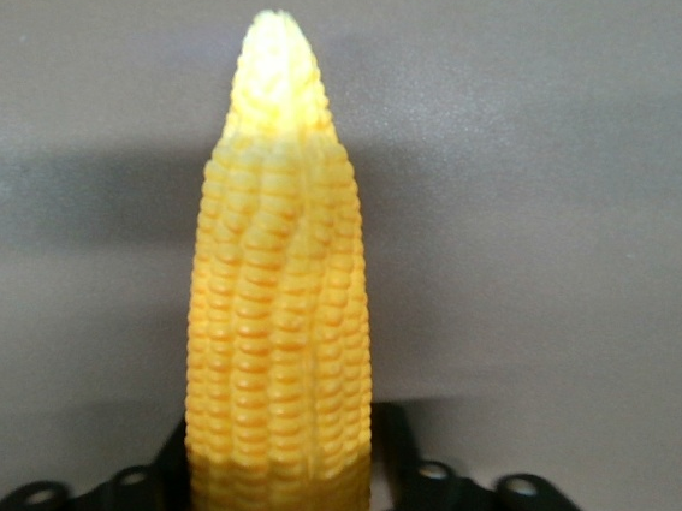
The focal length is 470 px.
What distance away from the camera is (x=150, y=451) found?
0.15 metres

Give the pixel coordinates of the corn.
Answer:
(280,265)

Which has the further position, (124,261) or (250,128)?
(124,261)

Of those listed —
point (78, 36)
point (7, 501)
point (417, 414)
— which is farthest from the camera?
point (417, 414)

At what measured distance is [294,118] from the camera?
0.10m

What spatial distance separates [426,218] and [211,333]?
71 mm

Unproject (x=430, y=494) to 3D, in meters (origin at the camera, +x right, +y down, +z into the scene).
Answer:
(0.020, 0.054, 0.104)

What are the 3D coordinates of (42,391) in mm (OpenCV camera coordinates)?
(-96, 44, 146)

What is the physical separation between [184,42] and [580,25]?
0.361 feet

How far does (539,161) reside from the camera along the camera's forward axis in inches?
5.37

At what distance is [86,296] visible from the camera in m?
0.14

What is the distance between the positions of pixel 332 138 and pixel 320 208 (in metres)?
0.02

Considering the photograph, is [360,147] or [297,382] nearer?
[297,382]

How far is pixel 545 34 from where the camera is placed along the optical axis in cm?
13.0

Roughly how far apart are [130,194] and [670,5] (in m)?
0.16

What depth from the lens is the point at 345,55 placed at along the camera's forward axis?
0.13 meters

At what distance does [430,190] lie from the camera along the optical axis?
0.450 ft

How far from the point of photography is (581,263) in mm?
142
